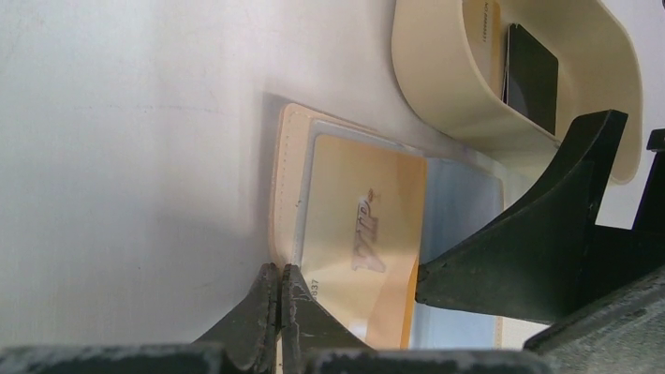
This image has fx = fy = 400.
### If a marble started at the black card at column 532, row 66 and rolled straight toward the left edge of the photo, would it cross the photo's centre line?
yes

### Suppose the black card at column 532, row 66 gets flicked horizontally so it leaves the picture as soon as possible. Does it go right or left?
right

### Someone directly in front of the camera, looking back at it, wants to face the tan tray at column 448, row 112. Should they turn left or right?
left

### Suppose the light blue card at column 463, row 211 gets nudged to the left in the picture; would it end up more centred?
yes

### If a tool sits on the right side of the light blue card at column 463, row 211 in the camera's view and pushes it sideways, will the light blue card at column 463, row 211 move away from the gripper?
no

